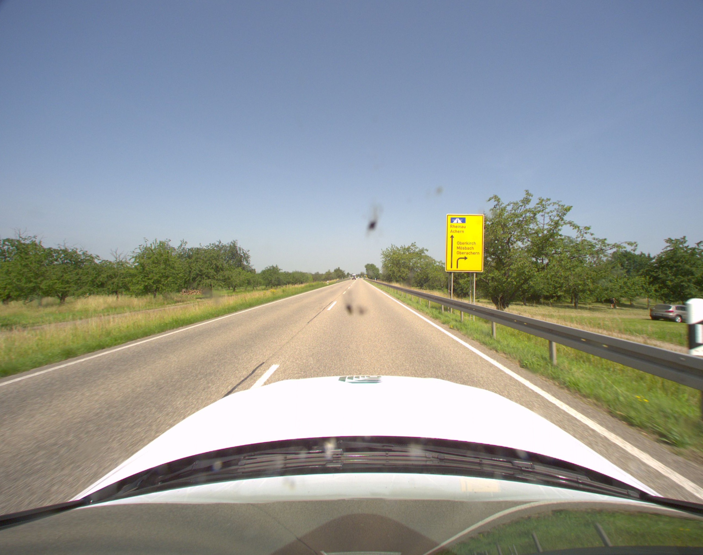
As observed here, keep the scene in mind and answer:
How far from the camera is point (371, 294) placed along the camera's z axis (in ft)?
78.5

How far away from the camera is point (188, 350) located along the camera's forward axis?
5551 mm

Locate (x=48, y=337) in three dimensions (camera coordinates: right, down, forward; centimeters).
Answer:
(-849, 169, 726)

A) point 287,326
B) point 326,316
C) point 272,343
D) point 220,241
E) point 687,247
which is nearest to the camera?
point 272,343

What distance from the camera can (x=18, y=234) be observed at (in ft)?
112

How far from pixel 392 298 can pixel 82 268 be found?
43.0 m

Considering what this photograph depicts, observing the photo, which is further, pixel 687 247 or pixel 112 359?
pixel 687 247

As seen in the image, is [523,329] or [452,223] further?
[452,223]

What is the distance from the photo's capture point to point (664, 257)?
3512cm

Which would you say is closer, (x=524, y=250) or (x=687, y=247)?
(x=524, y=250)

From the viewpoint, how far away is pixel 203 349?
18.7 feet

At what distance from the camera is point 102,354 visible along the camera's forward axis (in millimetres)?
5389

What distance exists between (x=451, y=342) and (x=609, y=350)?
2.90 meters

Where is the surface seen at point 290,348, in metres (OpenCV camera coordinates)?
(-1.43, 1.55, 5.72)

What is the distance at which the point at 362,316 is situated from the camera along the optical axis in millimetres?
10432

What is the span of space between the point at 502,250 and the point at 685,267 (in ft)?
122

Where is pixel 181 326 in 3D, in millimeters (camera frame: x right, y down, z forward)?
(-5591, 1593, 8419)

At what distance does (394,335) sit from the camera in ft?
22.5

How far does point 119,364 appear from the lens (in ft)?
15.4

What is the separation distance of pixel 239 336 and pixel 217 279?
36.7 metres

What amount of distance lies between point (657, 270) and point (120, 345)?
5346 cm

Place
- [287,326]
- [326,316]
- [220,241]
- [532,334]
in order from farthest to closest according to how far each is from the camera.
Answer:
[220,241] → [326,316] → [287,326] → [532,334]

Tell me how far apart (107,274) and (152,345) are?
40.2m
